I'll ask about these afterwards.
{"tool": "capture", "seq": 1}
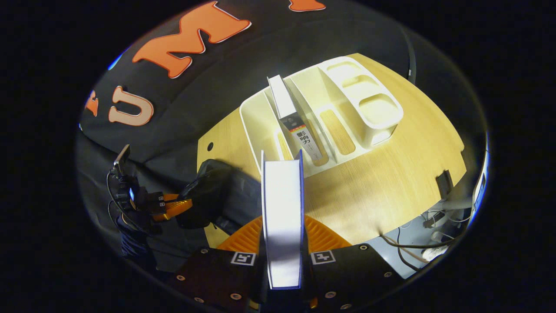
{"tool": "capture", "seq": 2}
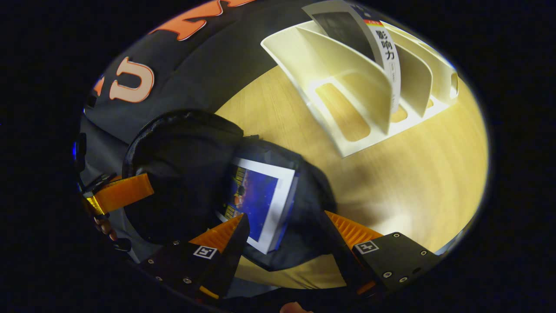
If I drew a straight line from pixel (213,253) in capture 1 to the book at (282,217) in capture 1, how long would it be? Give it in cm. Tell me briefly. ~7 cm
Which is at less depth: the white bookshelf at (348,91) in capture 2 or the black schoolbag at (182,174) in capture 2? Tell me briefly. Closer: the black schoolbag
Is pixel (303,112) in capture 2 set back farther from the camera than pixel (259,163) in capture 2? Yes
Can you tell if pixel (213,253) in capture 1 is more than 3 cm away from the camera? Yes
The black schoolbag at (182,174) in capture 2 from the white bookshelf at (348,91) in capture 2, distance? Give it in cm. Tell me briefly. That's roughly 33 cm.
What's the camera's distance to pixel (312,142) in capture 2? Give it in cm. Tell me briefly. Looks like 24 cm.
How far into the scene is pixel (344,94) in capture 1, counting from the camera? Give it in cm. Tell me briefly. Estimated at 24 cm.
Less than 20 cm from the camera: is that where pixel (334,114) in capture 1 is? No
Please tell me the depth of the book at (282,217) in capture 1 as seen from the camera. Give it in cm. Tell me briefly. The book at (282,217) in capture 1 sits about 11 cm away.
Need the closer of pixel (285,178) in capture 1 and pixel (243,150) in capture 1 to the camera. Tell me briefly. The nearer one is pixel (285,178) in capture 1.
